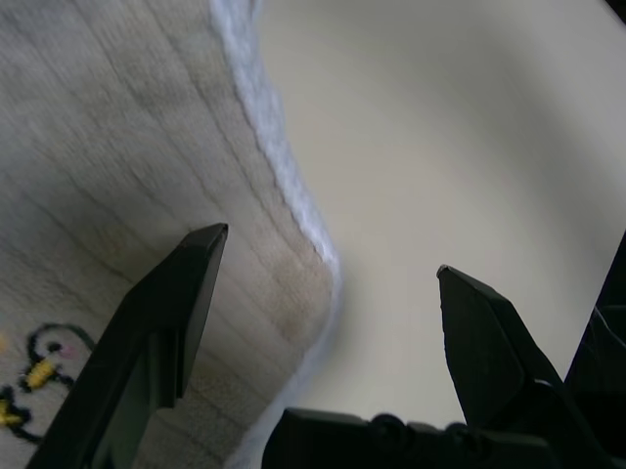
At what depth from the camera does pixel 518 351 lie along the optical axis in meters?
0.085

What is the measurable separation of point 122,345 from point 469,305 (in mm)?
86

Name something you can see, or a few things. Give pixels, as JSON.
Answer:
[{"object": "small embroidered logo", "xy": [34, 375]}]

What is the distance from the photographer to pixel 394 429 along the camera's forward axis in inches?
2.39

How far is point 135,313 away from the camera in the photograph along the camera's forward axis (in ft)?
0.256

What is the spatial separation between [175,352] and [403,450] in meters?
0.048

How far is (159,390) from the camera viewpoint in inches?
3.27

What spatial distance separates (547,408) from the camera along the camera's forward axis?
7.8cm

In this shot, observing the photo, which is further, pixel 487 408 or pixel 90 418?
pixel 487 408

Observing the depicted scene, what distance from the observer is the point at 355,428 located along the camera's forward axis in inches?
2.32

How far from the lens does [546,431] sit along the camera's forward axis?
0.077 meters

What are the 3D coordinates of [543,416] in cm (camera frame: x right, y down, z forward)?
(4.7, 3.7, 7.9)

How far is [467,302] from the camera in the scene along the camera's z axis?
10.7cm

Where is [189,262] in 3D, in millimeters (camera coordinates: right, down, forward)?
(-30, 6, 95)

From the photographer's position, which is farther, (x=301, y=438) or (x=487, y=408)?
(x=487, y=408)

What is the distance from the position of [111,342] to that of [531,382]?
0.273ft
